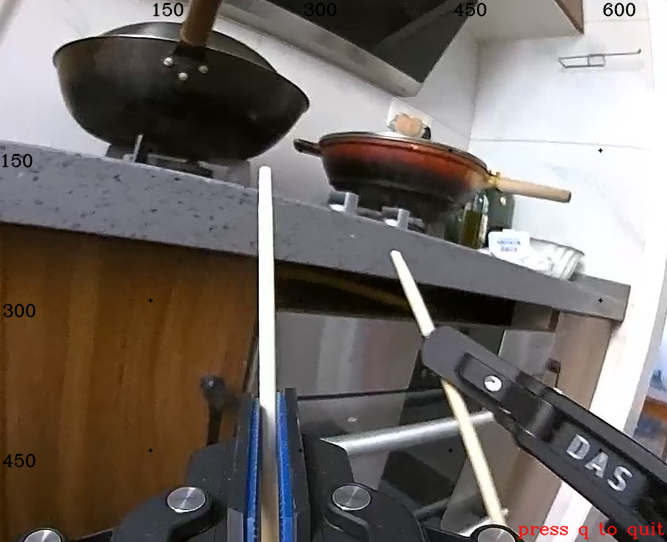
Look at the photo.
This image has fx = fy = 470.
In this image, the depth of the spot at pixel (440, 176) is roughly 75.5 cm.
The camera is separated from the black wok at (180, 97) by 46.6 cm.
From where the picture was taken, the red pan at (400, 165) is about 74.3 cm away.
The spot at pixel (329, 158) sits 83.0 cm from the camera.
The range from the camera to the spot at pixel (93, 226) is 23.2 cm.
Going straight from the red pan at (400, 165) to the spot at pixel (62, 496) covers 65.7 cm.
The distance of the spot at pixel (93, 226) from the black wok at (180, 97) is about 28.9 cm.
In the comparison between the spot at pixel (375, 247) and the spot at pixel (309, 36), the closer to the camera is the spot at pixel (375, 247).
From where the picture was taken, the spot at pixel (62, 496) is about 26.4 cm away.
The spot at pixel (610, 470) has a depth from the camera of 8.9 cm.
